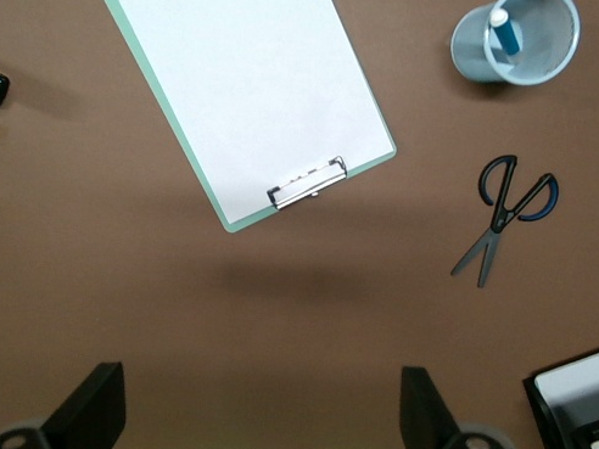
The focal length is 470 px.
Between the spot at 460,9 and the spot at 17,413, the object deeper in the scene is the spot at 17,413.
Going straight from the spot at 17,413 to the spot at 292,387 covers 14.1 in.
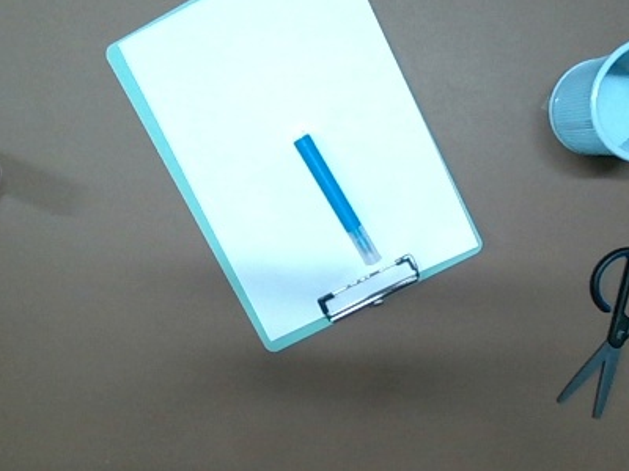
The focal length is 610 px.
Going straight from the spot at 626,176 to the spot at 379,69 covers 9.4 in.
